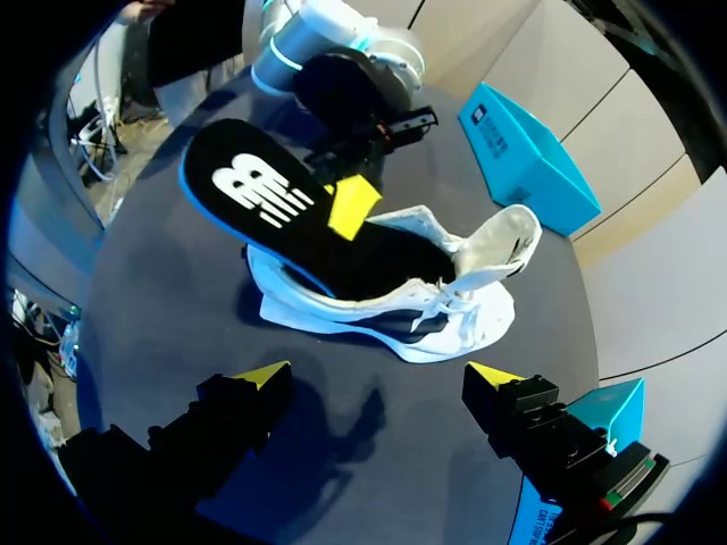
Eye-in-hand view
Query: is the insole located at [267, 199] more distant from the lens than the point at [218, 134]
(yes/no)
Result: Yes.
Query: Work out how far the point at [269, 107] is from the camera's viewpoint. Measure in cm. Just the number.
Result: 33.9
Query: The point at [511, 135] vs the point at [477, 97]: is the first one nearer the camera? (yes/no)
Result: Yes.
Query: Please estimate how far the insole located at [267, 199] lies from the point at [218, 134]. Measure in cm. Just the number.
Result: 4.3
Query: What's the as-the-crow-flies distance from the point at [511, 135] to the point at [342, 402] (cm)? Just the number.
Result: 52.4
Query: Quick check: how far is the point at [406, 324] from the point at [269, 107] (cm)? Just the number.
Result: 46.1
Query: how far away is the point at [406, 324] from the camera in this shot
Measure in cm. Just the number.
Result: 19.7
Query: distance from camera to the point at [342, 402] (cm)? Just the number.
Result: 20.8
